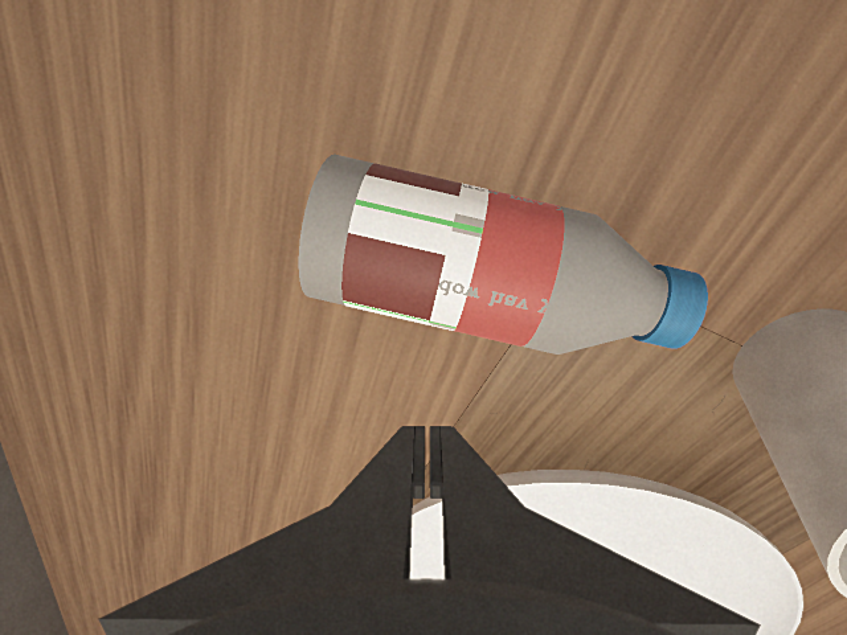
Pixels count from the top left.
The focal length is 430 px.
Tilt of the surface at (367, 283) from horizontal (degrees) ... 10
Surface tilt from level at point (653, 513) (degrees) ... 0
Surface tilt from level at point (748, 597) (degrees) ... 30
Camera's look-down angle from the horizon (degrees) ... 58
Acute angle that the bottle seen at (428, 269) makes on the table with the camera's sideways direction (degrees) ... 11
